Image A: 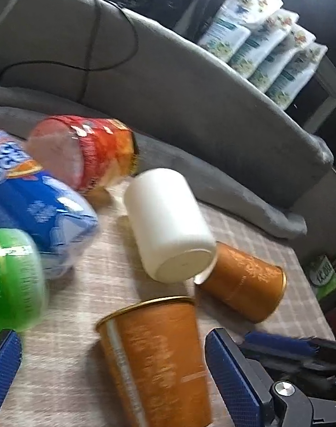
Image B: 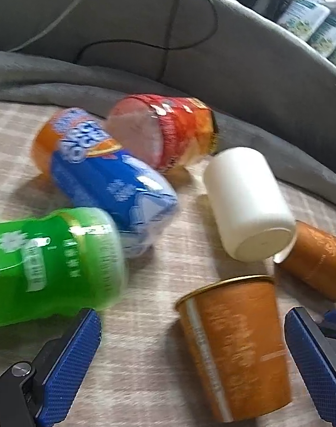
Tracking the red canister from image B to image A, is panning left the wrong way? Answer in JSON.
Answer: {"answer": "no"}
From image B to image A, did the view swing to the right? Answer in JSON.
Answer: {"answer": "yes"}
